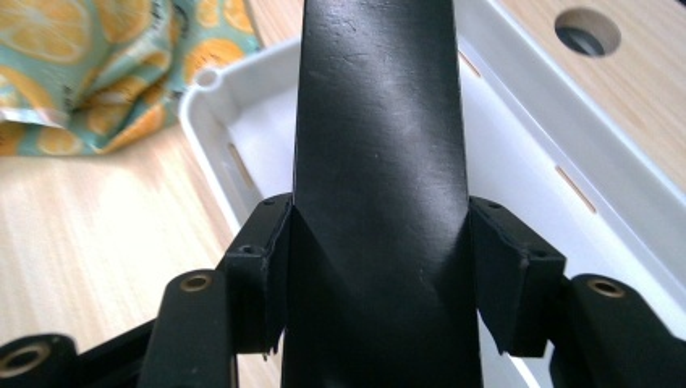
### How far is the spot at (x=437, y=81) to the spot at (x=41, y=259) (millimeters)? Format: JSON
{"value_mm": 239}

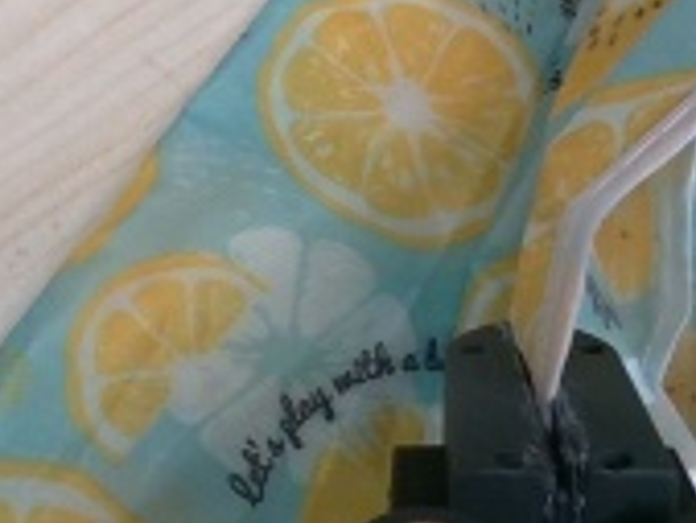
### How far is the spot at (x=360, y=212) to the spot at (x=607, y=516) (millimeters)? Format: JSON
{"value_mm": 89}

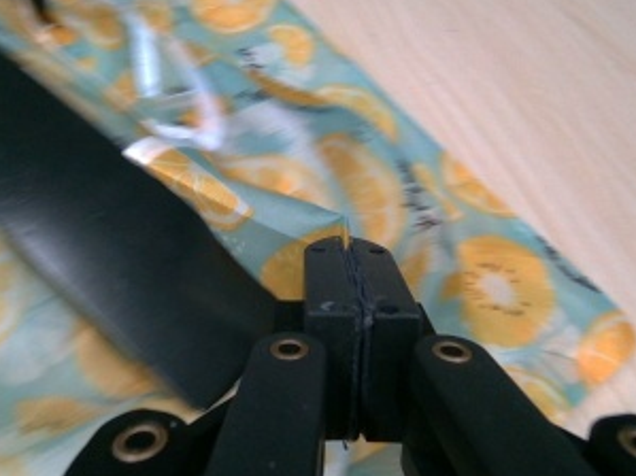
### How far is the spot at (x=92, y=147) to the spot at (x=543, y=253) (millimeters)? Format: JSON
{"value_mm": 191}

